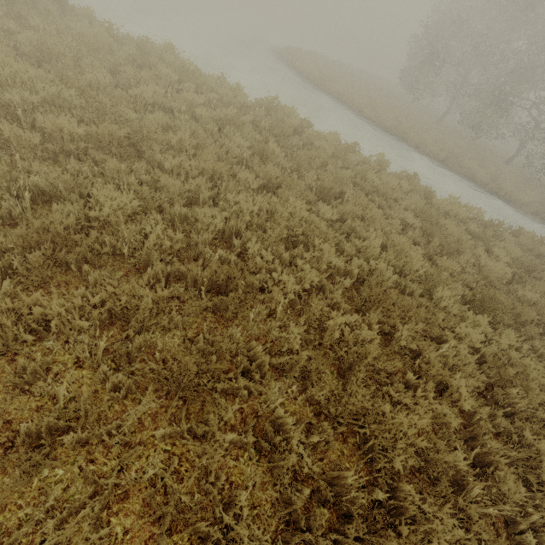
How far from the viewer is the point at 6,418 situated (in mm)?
2325

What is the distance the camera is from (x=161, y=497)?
2331 millimetres

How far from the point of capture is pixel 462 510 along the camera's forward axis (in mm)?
3094

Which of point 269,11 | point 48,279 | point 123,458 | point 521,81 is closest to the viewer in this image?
point 123,458

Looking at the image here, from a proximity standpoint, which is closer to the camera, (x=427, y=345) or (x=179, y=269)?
(x=179, y=269)

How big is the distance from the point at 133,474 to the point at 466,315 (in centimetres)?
554

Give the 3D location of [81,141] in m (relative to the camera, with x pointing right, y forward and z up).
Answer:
(-3.33, 4.77, 2.29)

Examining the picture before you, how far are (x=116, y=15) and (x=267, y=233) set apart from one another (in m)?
17.2

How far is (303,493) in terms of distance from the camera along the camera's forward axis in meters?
2.50

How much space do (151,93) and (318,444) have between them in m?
7.99

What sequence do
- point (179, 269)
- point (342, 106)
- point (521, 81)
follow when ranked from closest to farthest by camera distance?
point (179, 269), point (342, 106), point (521, 81)

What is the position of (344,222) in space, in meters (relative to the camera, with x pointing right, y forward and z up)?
(1.70, 6.45, 1.18)

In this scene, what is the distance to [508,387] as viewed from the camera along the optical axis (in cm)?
430

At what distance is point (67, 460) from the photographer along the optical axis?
2.28 meters

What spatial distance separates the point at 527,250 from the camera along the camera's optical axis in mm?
9178

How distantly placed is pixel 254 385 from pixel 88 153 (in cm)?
479

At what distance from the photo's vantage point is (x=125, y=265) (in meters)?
3.51

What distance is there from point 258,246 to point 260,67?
17631 mm

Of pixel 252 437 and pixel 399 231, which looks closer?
pixel 252 437

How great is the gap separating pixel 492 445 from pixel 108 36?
1338cm

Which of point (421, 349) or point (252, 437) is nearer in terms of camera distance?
point (252, 437)

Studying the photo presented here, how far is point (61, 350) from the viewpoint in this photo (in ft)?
9.19
